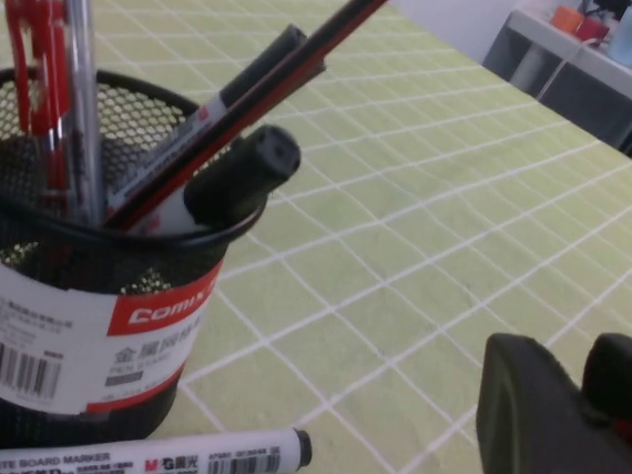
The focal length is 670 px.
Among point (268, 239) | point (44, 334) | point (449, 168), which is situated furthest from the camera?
point (449, 168)

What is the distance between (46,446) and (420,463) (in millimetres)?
147

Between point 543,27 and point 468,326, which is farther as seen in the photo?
point 543,27

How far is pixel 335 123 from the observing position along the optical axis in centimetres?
51.3

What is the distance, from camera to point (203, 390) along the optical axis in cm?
26.5

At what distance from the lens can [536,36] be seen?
1.270 metres

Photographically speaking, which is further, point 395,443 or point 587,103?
point 587,103

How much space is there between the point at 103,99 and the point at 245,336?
0.403 feet

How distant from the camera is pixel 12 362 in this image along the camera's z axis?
191mm

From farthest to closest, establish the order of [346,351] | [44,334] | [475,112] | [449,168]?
1. [475,112]
2. [449,168]
3. [346,351]
4. [44,334]

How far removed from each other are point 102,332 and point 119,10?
1.343 feet

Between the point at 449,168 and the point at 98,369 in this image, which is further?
the point at 449,168

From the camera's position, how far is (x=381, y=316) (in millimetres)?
345

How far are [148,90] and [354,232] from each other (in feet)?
0.634

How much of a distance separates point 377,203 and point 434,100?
0.232 m

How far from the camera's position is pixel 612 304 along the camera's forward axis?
1.462ft

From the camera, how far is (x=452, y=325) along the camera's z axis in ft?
1.186

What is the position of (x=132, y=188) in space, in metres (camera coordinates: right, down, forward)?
(-0.060, -0.016, 0.218)

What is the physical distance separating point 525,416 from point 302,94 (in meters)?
0.467

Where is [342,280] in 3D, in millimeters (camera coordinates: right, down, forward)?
(14, 23, 357)

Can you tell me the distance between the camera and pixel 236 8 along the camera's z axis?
63.1cm

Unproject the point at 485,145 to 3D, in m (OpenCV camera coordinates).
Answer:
(0.146, -0.079, 0.588)

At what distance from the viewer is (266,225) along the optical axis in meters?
0.371
